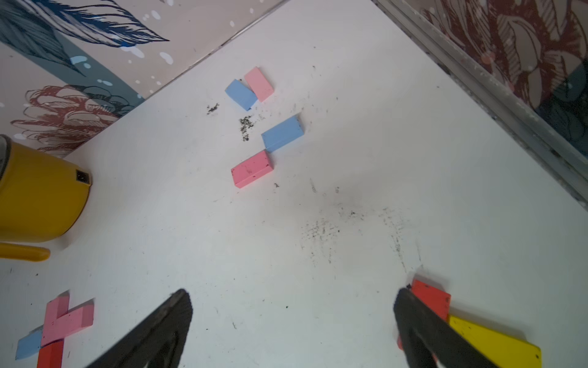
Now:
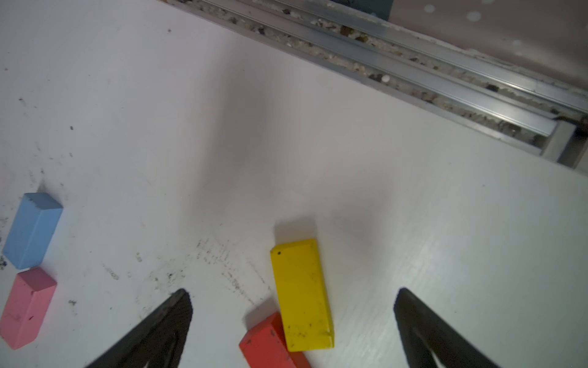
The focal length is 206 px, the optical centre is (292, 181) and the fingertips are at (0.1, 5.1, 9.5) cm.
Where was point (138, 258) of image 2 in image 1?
[336, 190]
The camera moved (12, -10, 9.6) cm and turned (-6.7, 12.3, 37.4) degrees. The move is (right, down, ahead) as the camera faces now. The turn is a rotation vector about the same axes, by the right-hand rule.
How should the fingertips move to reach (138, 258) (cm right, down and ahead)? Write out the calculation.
Same point in image 1: (336, 190)
Lens distortion: small
Corrected for the turn = (336, 190) rotated by (6.7, -12.3, -37.4) degrees = (283, 153)
Shift in x = 283 − 138 = 145 px
Pixels from centre = 283 − 292 = -9 px
Depth = (focal length × move right − pixels from centre × move ahead) ÷ shift = (206 × 12 − (-9) × 9.6) ÷ 145 = (2472 − (-86.4)) ÷ 145 = 2558.4 ÷ 145 = 17.6 cm
Right of the camera ≈ -13.1 cm
Down from the camera ≈ 6.2 cm
From the fingertips = (right, down, depth) − fingertips = (-13.1, 6.2, 17.6) − (0.1, 5.1, 9.5) = (-13.2, 1.1, 8.1) cm
Between the fingers? no
